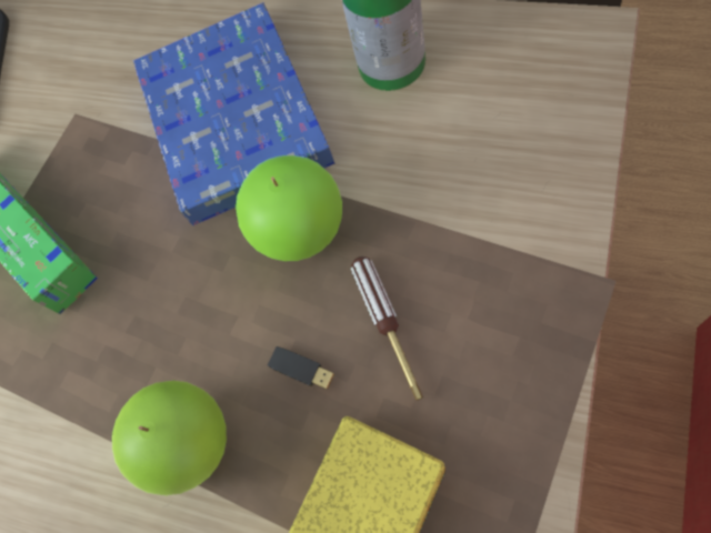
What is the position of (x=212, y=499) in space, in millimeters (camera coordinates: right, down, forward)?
(-102, 166, 463)

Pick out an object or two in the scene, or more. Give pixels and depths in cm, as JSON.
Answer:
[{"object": "plug", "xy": [299, 368], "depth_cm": 48.0}, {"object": "box", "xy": [227, 110], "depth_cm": 55.2}, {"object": "screwdriver", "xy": [382, 312], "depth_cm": 47.7}]

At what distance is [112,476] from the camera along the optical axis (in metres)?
0.480

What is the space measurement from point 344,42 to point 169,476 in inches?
15.65

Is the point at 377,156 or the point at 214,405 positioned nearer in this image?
the point at 214,405

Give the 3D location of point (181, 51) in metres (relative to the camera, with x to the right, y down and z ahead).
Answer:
(-0.157, -0.194, 0.584)

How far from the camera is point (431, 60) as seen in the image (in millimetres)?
571

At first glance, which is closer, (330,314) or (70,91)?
(330,314)

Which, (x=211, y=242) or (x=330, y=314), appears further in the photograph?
(x=211, y=242)

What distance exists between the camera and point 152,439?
413 millimetres

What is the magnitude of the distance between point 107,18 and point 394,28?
330 mm

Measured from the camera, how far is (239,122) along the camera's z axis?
545 mm

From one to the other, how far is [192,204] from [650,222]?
3.561ft

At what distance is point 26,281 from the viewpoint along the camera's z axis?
508mm

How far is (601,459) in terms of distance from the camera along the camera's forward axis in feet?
3.894

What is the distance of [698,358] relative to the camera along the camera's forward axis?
47.33 inches

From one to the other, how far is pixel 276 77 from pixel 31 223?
0.237 metres

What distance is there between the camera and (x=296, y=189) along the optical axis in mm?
461
